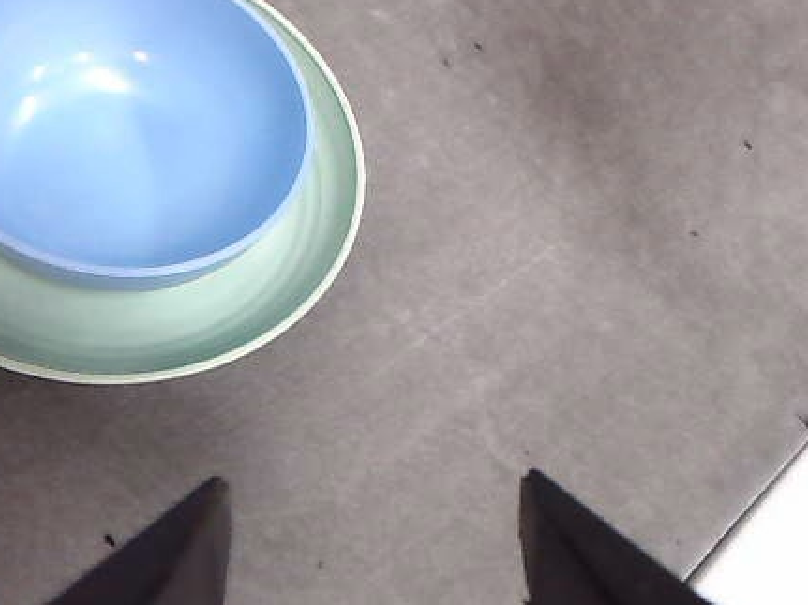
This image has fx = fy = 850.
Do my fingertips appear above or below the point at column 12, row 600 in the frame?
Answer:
above
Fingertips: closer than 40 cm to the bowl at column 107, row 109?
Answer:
yes
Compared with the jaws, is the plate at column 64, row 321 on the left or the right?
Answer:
left
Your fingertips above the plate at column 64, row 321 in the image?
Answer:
no
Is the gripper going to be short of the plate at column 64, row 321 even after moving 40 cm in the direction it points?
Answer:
no
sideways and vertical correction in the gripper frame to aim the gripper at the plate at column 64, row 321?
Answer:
11.4 cm left, then 4.6 cm down
